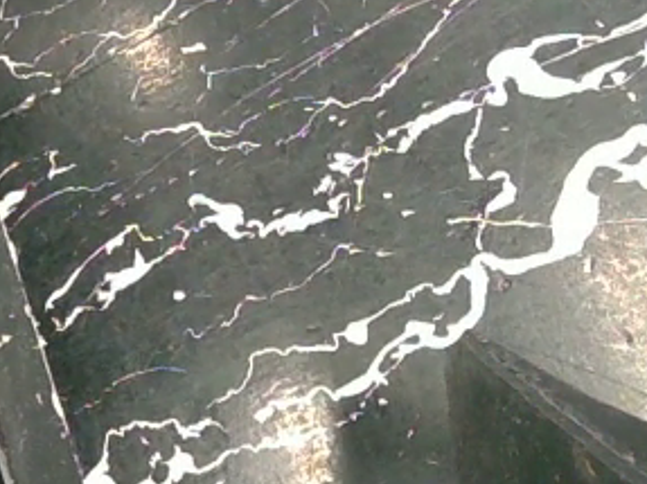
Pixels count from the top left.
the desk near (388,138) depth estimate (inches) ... 11.0
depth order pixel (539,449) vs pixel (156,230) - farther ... pixel (156,230)
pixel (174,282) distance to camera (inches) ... 11.3
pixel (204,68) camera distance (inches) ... 11.9
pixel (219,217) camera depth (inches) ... 11.4
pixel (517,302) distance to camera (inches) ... 10.3
